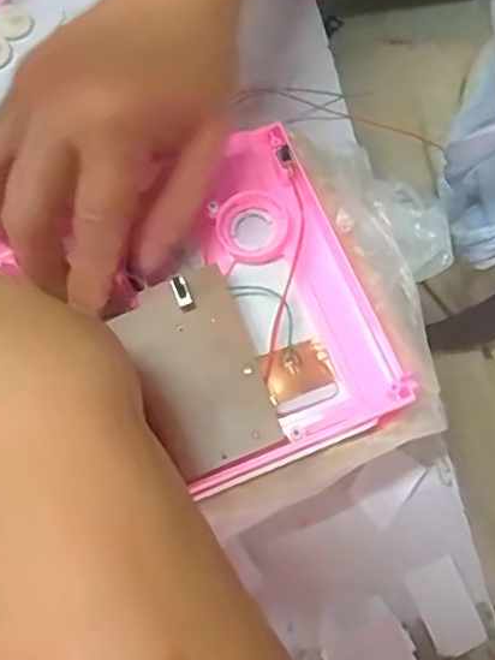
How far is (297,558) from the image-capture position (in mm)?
288

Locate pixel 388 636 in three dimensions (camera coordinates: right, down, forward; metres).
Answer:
(0.052, 0.109, 0.278)

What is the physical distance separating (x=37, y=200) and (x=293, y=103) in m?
0.16

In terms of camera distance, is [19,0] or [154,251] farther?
[19,0]

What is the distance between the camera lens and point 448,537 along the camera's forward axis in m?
0.29

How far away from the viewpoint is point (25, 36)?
0.36m

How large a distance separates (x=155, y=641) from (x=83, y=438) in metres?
0.04

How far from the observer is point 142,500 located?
14.9 cm

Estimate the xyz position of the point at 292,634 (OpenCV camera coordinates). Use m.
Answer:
(0.017, 0.110, 0.282)

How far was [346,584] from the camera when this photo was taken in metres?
0.28

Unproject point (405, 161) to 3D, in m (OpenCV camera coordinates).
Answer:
(0.102, -0.109, 0.420)

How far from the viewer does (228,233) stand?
292mm

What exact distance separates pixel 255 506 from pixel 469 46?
345 millimetres

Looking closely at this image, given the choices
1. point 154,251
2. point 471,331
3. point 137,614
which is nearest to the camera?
point 137,614

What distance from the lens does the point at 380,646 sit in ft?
0.91

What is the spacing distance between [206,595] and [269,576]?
158mm

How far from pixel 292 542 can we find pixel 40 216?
161mm

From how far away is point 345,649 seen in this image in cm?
27.8

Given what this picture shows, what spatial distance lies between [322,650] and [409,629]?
33 millimetres

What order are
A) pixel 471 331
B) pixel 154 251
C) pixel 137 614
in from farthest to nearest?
pixel 471 331 → pixel 154 251 → pixel 137 614

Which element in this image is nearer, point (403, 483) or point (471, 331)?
point (403, 483)

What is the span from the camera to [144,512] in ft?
0.48
